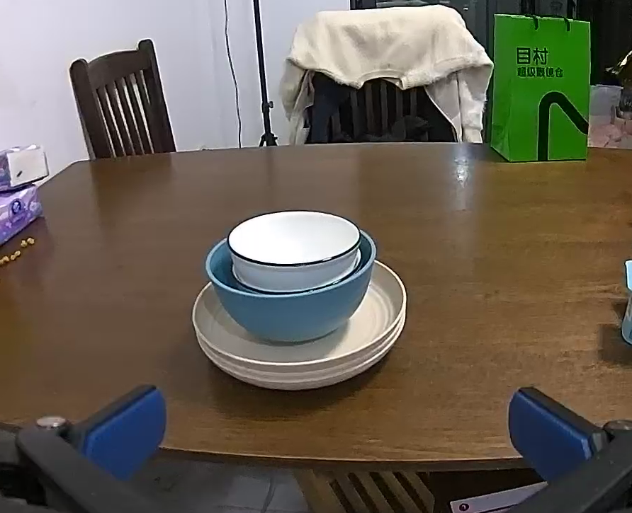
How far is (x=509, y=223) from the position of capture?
0.69m

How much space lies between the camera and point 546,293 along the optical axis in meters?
0.54

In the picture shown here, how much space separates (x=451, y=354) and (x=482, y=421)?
86 millimetres

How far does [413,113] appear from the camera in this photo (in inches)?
67.11

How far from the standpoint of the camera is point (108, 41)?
128.1cm

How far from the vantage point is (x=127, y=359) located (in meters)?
0.49

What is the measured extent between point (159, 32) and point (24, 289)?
1244 millimetres

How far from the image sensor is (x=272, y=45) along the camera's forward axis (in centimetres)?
202.3

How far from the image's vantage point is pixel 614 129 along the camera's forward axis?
11.030 feet

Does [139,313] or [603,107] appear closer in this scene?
[139,313]

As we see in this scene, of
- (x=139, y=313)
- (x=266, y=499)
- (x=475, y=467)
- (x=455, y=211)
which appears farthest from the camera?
(x=266, y=499)

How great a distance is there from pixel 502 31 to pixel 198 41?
1430mm

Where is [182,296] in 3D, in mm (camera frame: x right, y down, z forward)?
(-152, 45, 588)

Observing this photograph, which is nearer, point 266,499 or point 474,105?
point 266,499

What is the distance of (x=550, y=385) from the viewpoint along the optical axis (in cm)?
41.2

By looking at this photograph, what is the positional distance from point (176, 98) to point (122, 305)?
1.35 meters

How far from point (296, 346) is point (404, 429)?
0.403 ft

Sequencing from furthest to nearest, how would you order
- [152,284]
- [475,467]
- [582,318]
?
1. [152,284]
2. [582,318]
3. [475,467]

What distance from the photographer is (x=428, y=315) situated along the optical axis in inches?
20.45

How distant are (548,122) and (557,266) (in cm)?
42.0

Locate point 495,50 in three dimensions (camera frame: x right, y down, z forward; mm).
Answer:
(333, -389, 898)

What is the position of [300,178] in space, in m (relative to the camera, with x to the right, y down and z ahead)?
(-0.026, -0.132, 0.891)

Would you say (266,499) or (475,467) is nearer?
(475,467)
